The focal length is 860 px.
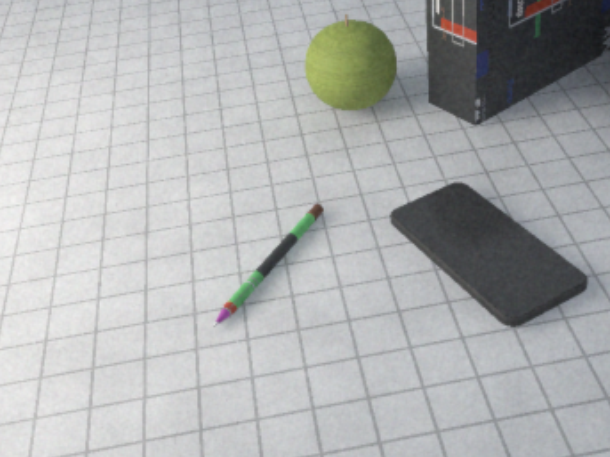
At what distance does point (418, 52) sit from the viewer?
83.3cm

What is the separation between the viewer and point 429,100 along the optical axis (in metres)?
0.755

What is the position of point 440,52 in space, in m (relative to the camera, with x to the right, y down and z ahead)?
(0.112, -0.146, 0.713)

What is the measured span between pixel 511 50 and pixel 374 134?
0.131 metres

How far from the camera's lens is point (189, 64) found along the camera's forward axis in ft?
2.846

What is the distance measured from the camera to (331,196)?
0.667m

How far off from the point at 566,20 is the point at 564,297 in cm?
29.5

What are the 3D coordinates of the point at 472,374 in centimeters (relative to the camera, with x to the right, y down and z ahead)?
(10.0, 8.7, 51.2)

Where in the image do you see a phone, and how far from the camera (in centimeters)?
(488, 253), 58.2 centimeters

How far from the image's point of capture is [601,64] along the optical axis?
2.544ft

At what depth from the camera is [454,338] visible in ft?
1.758

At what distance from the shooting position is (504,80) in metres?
0.715

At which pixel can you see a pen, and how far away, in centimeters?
(269, 264), 60.1 centimeters

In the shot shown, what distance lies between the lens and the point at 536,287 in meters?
0.551

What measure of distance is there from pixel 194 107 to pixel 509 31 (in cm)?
29.1
